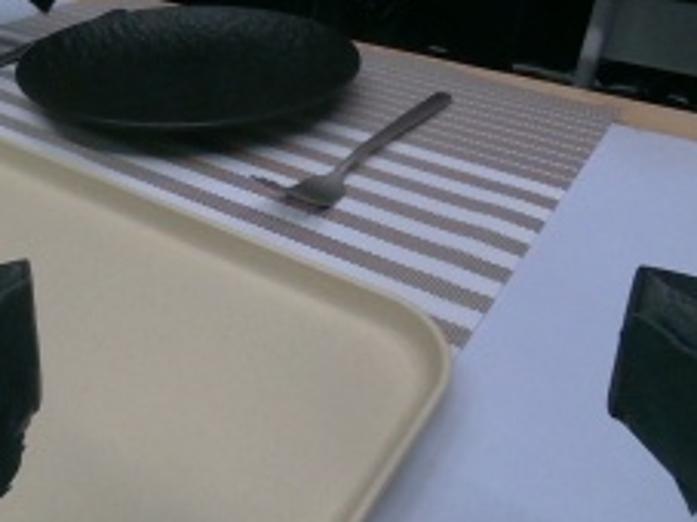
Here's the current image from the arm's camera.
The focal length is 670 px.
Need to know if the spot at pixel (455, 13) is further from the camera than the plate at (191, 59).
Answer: Yes
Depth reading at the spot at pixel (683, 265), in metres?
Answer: Around 0.296 m
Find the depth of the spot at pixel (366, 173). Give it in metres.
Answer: Around 0.342 m
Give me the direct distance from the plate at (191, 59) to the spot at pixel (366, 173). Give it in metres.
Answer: Around 0.171 m
